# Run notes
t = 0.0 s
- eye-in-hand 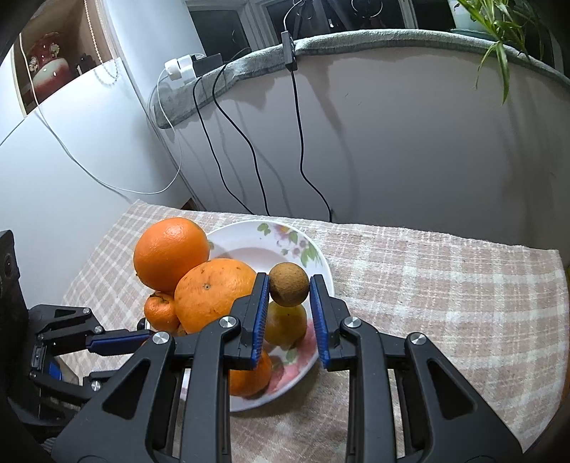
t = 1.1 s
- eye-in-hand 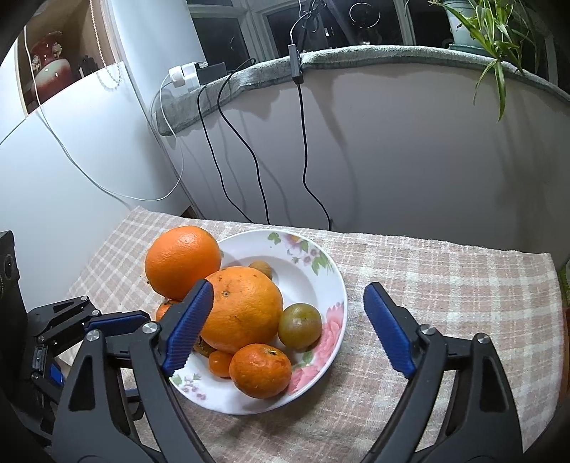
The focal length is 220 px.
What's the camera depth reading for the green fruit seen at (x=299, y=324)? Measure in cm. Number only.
13.7
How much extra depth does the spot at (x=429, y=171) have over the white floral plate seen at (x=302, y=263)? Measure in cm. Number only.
11.0
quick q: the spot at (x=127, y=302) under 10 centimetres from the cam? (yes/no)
no
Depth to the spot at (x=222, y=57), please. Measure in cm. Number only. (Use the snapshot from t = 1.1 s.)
76.2
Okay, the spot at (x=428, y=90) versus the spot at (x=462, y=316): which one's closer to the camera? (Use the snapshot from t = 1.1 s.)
spot at (x=462, y=316)
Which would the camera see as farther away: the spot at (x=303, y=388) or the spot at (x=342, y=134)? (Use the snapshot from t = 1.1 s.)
spot at (x=342, y=134)
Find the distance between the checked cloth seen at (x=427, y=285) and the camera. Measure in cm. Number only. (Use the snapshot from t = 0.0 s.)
15.2
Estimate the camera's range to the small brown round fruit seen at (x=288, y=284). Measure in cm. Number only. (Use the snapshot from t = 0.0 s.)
11.6
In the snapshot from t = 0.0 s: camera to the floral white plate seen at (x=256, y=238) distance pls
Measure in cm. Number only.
21.6
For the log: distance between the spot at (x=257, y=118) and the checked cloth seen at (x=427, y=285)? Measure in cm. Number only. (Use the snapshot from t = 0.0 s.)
37.9
